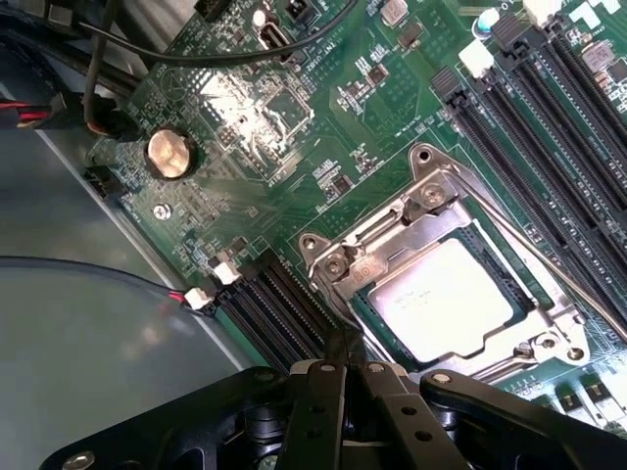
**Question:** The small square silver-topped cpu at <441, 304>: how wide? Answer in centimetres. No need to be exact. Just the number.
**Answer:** 4

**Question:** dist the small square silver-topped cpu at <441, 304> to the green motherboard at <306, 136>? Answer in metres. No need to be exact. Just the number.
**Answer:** 0.08

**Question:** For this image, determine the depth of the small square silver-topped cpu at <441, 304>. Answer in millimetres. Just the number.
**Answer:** 147

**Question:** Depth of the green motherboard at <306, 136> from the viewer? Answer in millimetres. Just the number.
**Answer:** 150

